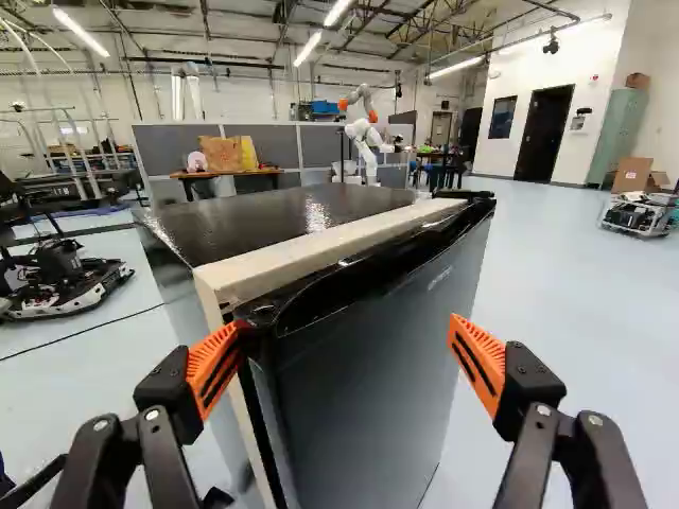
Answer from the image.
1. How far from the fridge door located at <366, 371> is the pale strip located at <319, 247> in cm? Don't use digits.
Thirteen centimetres.
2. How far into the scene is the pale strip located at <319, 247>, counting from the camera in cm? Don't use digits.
Twenty-three centimetres.
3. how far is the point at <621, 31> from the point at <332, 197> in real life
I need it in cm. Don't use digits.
Seven hundred twenty-eight centimetres.
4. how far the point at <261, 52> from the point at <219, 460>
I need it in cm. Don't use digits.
Seven hundred thirty centimetres.
